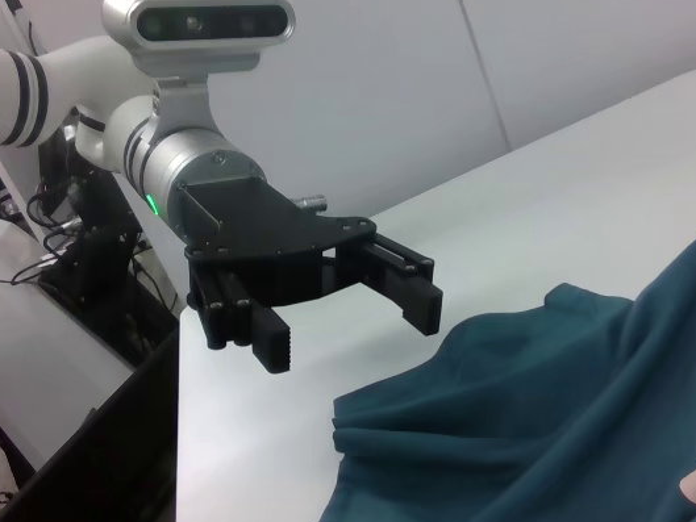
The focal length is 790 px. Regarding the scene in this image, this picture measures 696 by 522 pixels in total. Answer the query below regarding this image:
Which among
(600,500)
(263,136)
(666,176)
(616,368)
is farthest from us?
(263,136)

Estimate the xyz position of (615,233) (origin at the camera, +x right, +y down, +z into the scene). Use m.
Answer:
(0.192, -0.020, 0.576)

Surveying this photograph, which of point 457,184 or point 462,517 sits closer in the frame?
point 462,517

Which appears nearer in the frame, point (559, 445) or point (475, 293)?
point (559, 445)

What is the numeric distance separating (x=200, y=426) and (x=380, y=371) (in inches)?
5.80

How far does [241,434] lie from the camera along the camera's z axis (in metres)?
0.548

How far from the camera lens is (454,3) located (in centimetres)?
88.9

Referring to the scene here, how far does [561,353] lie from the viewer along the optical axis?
438 mm

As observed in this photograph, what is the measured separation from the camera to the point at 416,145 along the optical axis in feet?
3.083

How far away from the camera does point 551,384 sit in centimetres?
41.8

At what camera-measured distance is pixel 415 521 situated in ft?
1.234

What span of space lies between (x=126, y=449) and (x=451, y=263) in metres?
0.331

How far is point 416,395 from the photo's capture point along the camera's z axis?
47.5cm

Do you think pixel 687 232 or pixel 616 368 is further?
pixel 687 232

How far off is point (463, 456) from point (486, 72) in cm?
61.9

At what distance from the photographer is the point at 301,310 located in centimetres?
70.4

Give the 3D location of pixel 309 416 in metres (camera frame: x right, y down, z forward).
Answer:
(-0.025, 0.103, 0.528)

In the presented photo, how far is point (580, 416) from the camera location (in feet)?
1.269

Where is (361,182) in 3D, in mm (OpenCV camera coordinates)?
(16, -94, 944)

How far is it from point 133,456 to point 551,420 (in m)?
0.436

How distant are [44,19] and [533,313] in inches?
24.32

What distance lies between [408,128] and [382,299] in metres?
0.343

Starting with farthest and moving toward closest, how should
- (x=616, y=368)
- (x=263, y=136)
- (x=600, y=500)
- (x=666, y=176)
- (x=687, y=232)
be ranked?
(x=263, y=136) → (x=666, y=176) → (x=687, y=232) → (x=616, y=368) → (x=600, y=500)
